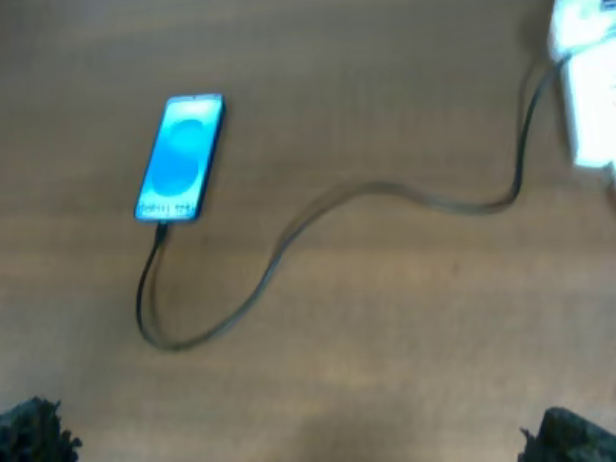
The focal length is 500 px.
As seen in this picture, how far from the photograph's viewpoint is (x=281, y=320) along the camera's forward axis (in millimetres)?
452

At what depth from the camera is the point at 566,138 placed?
474mm

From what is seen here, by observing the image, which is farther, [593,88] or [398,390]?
[593,88]

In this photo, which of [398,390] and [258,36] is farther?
[258,36]

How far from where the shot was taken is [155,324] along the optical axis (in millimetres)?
477

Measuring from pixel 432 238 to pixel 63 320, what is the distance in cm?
37.5

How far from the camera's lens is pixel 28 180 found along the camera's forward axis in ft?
1.97

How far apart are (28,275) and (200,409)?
259 mm

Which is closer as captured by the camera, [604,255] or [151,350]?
[604,255]

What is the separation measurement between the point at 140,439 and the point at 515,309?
34.1cm

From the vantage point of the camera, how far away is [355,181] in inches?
19.74

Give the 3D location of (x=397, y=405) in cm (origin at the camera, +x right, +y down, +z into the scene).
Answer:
(7.2, 14.1, 39.9)

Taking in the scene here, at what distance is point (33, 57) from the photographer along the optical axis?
2.328 ft

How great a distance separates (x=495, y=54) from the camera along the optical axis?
536mm

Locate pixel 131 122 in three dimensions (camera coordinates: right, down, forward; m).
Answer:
(-0.215, -0.133, 0.608)

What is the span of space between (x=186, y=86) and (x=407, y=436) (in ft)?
1.53

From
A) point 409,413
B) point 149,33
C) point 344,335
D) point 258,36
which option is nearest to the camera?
point 409,413

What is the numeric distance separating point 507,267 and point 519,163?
0.352 ft

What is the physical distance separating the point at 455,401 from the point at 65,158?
51.4 cm

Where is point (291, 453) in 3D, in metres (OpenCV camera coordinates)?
(-0.014, 0.181, 0.399)

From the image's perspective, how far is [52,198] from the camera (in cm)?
57.9

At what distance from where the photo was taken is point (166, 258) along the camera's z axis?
0.51 meters

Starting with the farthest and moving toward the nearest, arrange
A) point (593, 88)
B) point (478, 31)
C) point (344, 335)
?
point (478, 31)
point (593, 88)
point (344, 335)
